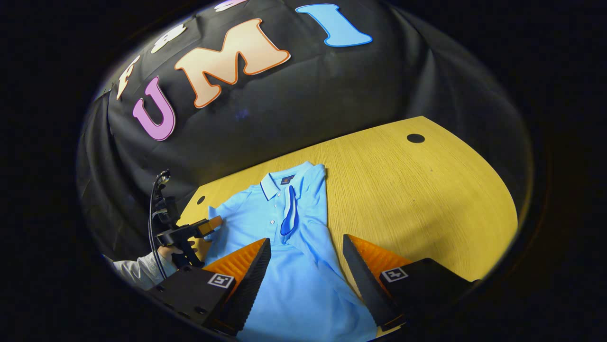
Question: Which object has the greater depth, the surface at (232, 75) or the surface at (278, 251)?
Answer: surface at (232, 75)

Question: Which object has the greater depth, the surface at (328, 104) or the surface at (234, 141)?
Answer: surface at (234, 141)

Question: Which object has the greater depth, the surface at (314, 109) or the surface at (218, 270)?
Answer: surface at (314, 109)

